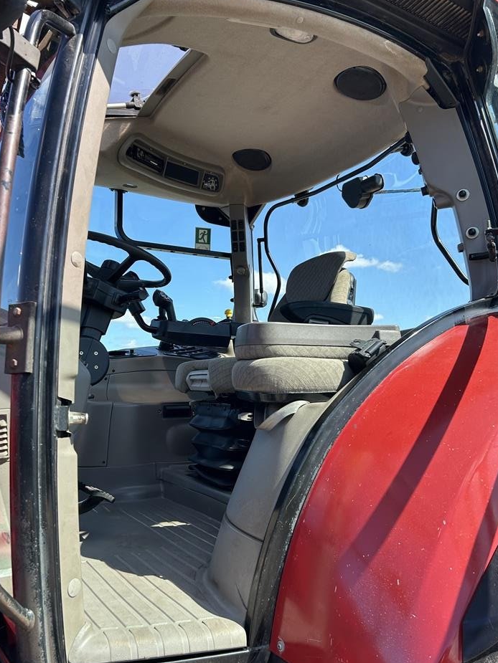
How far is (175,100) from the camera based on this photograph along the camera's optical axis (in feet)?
7.87

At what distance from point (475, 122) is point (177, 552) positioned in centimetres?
152

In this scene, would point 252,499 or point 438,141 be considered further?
point 438,141

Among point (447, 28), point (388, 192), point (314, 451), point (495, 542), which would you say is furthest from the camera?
point (388, 192)

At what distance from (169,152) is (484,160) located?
181 cm

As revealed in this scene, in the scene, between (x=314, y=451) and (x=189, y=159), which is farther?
(x=189, y=159)

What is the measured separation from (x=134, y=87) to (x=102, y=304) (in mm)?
987

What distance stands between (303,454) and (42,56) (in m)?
1.13

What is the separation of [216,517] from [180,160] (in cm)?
189

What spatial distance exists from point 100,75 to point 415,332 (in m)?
0.94

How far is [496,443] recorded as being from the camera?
1.01 m

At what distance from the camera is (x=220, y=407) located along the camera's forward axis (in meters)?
2.20

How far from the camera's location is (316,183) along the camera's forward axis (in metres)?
2.99

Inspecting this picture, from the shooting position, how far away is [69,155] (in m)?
1.10

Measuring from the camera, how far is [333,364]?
143 cm

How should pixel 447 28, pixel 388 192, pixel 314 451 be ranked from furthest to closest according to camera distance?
pixel 388 192 → pixel 447 28 → pixel 314 451

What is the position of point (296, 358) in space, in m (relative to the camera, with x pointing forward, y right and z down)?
(1.41, 0.12, 0.07)

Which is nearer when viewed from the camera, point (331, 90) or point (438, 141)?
point (438, 141)

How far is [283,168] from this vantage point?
9.71 ft

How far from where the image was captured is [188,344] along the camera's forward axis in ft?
10.1

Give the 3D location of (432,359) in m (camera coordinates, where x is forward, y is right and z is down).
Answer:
(1.20, 0.41, 0.06)

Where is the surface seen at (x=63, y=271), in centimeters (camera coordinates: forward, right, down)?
(108, -38, -12)

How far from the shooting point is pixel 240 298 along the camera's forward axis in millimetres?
3282
